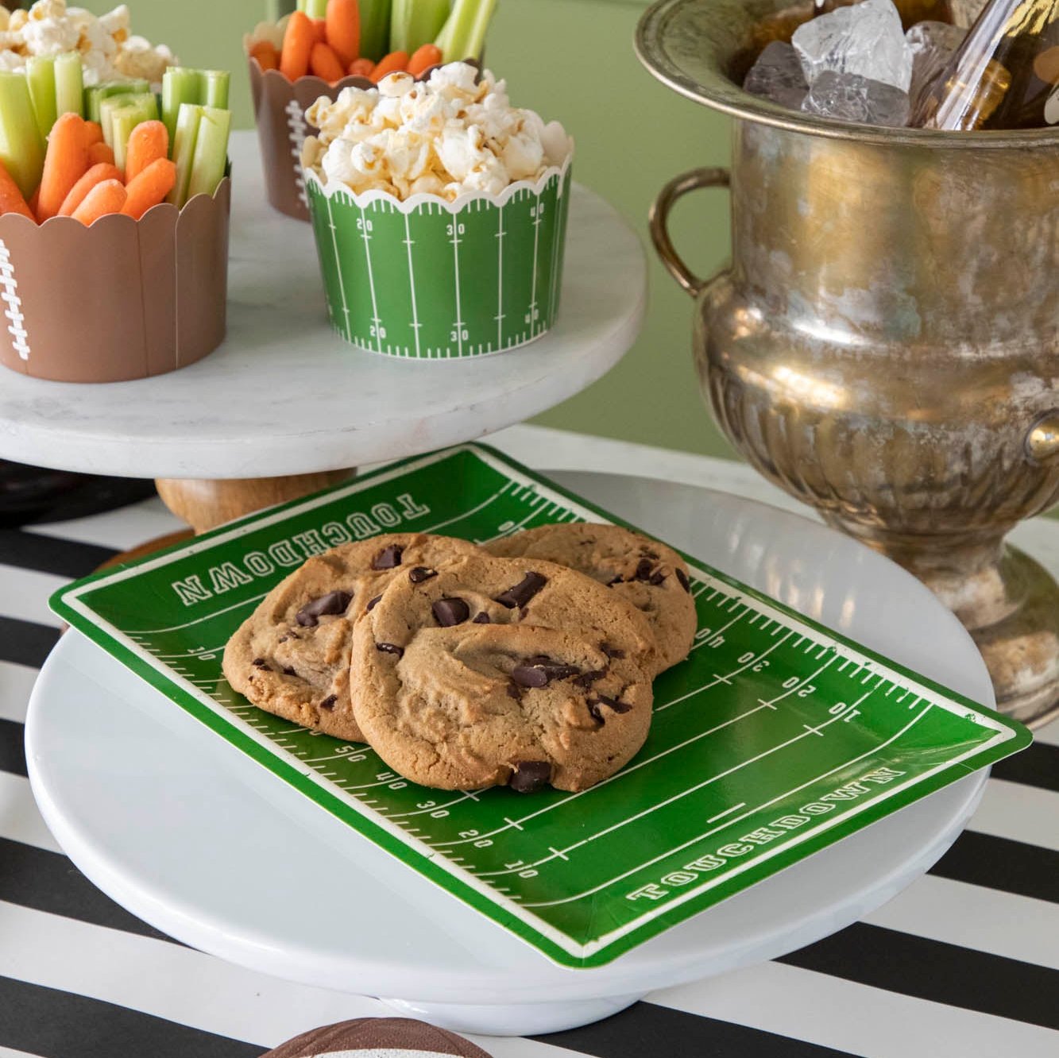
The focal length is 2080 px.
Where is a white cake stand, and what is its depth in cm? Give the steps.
Location: (397, 918)
Endpoints: (79, 866), (991, 704)
Apparent size = √((991 - 79)² + (866 - 704)²) = 926 px
Real size ≈ 26.8 cm
Depth = focal length · real size / apparent size = 2080 · 26.8 / 926 = 60.2 cm
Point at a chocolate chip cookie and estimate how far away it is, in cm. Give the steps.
Location: (503, 677)
Endpoints: (353, 666), (649, 685)
Apparent size = √((649 - 353)² + (685 - 666)²) = 297 px
Real size ≈ 8.8 cm
Depth = focal length · real size / apparent size = 2080 · 8.8 / 297 = 61.6 cm
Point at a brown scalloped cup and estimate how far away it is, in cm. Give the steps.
Location: (290, 127)
Endpoints: (273, 208), (299, 79)
Apparent size = √((299 - 273)² + (208 - 79)²) = 132 px
Real size ≈ 5.2 cm
Depth = focal length · real size / apparent size = 2080 · 5.2 / 132 = 81.9 cm
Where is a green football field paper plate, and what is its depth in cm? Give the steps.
Location: (601, 845)
Endpoints: (52, 600), (1016, 749)
Apparent size = √((1016 - 52)² + (749 - 600)²) = 975 px
Real size ≈ 29.0 cm
Depth = focal length · real size / apparent size = 2080 · 29.0 / 975 = 61.9 cm
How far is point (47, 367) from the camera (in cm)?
70.8
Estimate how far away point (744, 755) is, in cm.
61.9
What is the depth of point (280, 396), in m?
0.706
